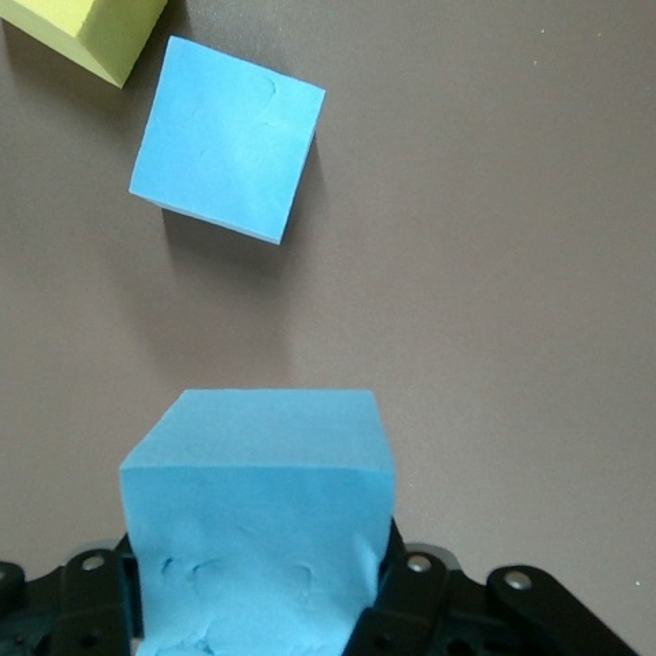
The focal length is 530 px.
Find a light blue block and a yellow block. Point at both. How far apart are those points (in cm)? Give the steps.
Light blue block: pixel (231, 126), depth ≈ 19.9 cm
Yellow block: pixel (103, 34), depth ≈ 20.6 cm
Gap across the image ≈ 6.5 cm
Depth gap = 20.6 − 19.9 = 0.7 cm
Distance = √(gap across the image² + depth gap²) = √(6.5² + 0.7²) = 6.5 cm
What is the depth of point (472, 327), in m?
0.275
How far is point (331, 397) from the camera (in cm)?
17.1
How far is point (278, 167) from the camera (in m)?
0.201
